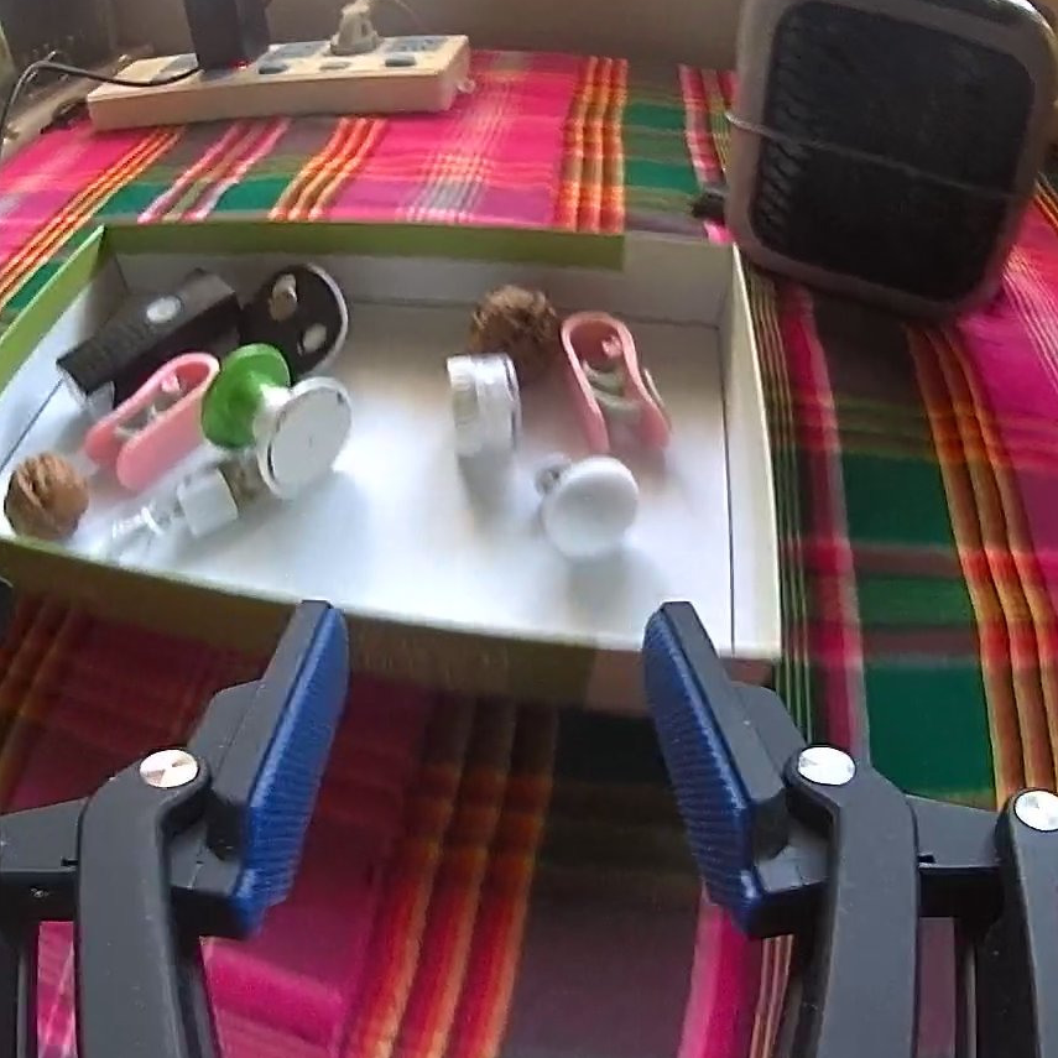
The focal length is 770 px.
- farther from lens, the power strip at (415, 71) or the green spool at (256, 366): the power strip
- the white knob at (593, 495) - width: 2.4 cm
